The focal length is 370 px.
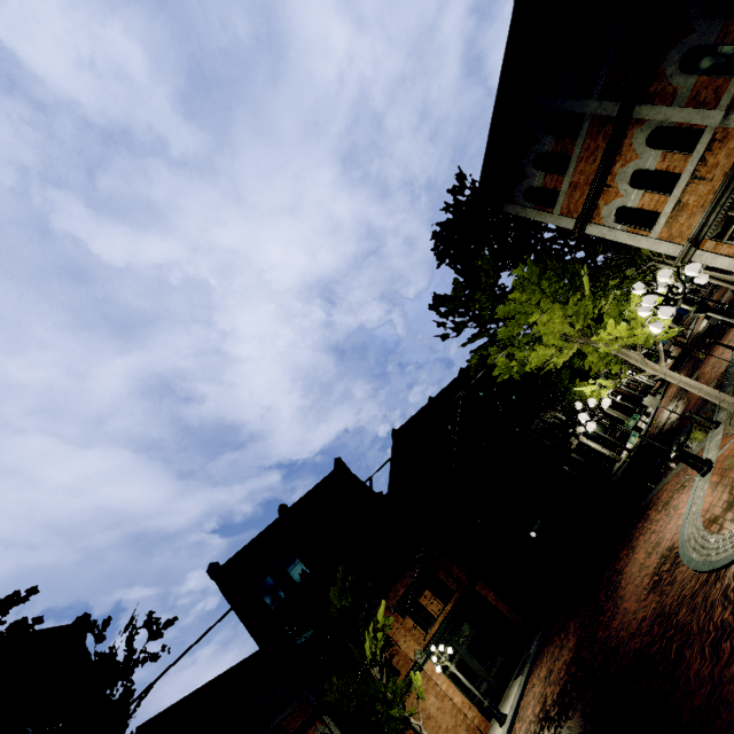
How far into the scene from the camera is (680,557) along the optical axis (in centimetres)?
927

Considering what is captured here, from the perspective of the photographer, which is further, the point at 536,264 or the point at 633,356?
the point at 536,264

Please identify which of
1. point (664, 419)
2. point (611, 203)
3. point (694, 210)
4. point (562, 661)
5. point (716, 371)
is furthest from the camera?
point (664, 419)

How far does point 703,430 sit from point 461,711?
16.5 metres

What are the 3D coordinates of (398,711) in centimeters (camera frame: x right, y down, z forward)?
(122, 1328, 1414)

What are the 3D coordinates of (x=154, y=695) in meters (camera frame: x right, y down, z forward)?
(-45.18, 69.78, 77.94)

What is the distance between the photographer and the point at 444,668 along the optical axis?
18625mm

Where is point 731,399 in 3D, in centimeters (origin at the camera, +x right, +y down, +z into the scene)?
(1052, 94, 1060)

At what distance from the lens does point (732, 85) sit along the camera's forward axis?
8227mm

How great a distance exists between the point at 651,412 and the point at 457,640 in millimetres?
21134

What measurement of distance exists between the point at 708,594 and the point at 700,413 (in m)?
11.1

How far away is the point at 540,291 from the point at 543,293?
0.37 ft

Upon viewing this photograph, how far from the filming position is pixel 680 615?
773cm

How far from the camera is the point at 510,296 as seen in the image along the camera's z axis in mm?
12438

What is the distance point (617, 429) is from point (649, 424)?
19.4 ft

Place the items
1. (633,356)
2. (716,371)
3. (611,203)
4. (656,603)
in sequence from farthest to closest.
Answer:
(716,371)
(633,356)
(611,203)
(656,603)

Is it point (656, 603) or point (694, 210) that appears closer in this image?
point (656, 603)

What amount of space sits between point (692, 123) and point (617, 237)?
9.71ft

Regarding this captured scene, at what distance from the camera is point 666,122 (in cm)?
923

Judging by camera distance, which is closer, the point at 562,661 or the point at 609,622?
the point at 609,622

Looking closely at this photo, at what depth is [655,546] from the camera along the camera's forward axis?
1129 cm

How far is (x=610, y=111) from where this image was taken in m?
9.77

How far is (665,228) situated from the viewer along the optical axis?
33.7ft
